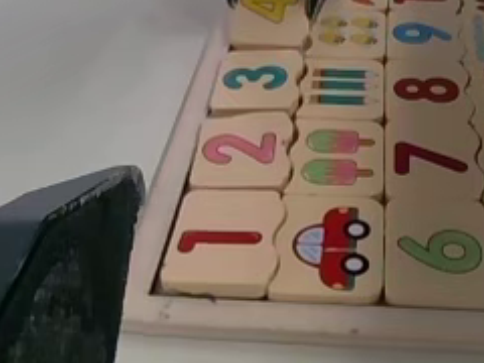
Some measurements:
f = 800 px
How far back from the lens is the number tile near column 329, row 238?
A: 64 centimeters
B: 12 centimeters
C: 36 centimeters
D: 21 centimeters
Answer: D
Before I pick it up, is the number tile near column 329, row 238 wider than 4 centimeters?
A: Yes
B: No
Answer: B
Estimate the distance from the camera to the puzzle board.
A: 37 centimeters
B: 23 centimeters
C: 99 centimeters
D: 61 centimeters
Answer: B
